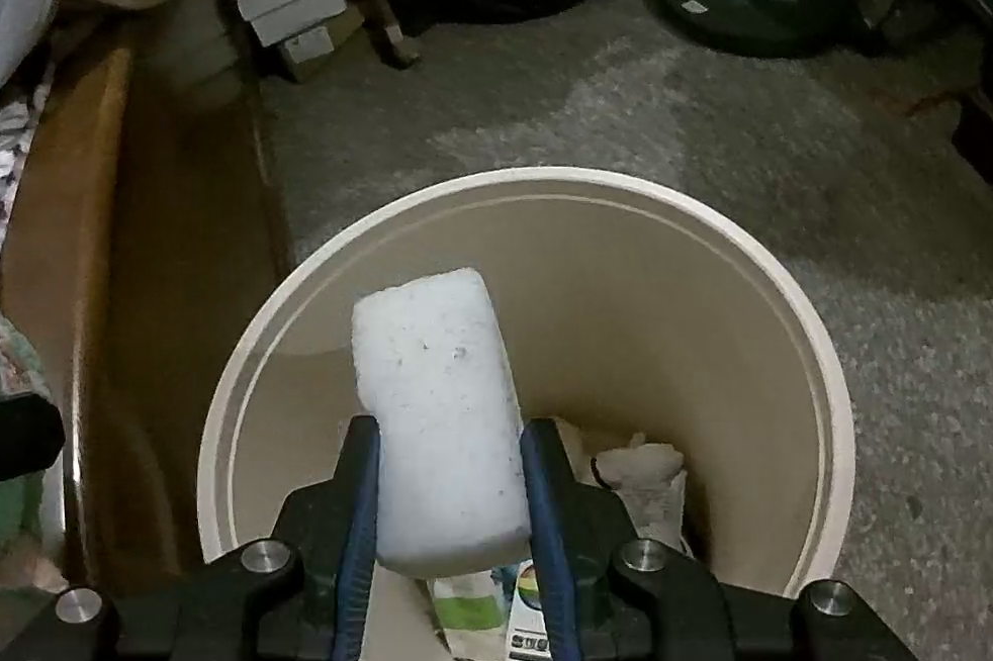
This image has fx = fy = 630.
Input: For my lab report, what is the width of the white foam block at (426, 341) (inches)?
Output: 1.0 in
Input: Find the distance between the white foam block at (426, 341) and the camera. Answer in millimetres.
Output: 120 mm
